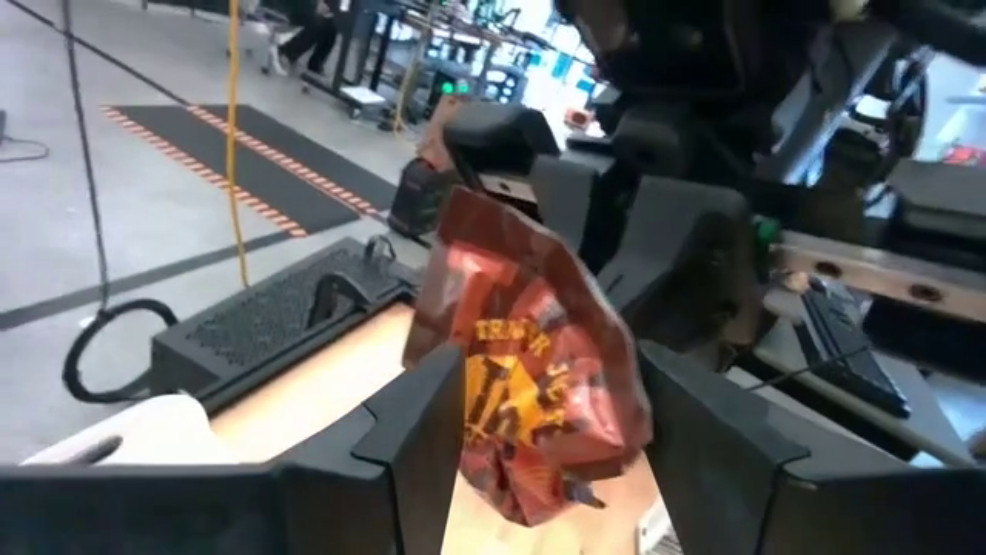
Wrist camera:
wrist camera: gripper needs up or down to point at the packet at pixel (512, 301)?
up
In gripper-forward terms, how far away is the packet at pixel (512, 301) from the tips?
1.4 cm
What's the left-right separation from the fingertips to the packet at pixel (512, 301)?
0.7 cm left
